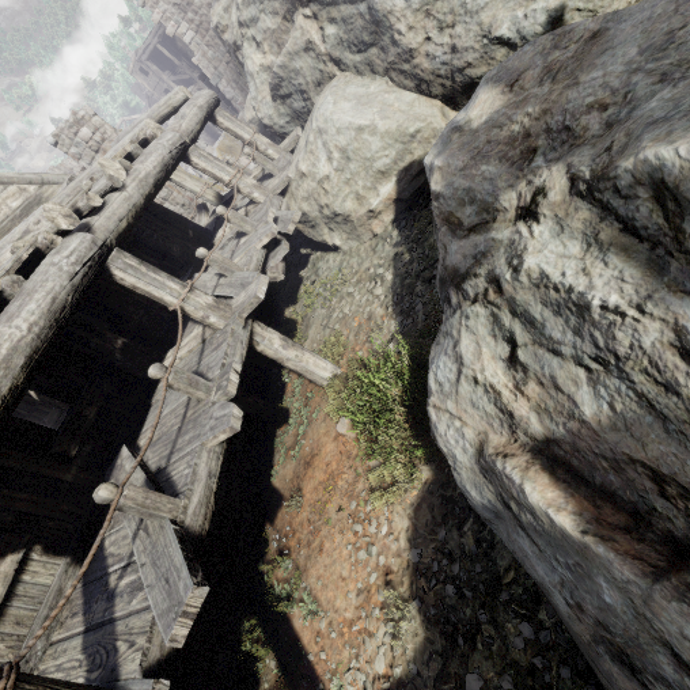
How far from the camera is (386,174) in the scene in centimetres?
797

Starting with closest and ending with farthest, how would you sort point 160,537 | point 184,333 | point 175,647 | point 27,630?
point 175,647, point 160,537, point 27,630, point 184,333

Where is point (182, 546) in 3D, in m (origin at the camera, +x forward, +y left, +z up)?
(4.07, 1.46, -1.81)

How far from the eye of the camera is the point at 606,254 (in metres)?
1.95

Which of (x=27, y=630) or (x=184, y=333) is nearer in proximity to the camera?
(x=27, y=630)

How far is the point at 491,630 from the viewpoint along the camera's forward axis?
13.1 feet

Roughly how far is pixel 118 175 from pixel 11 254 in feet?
7.66

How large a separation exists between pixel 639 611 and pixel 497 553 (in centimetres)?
241

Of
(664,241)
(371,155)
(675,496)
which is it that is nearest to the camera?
(664,241)

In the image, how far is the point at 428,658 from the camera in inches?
170

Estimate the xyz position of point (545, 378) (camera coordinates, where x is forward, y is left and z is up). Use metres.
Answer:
(2.45, -1.14, -0.18)

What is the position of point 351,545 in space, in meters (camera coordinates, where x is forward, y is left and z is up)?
(5.72, -0.09, -2.55)

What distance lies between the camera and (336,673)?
5.09 metres

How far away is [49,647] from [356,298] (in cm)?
639

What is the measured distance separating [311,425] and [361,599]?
2994 mm

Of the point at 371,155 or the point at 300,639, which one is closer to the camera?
the point at 300,639

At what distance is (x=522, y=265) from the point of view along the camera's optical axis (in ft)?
7.89

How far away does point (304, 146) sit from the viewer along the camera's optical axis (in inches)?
352

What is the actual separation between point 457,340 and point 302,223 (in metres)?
7.30

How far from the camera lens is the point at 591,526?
214 centimetres

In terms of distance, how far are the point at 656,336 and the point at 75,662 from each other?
18.7 ft

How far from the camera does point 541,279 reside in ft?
7.44

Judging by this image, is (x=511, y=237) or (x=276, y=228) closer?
(x=511, y=237)
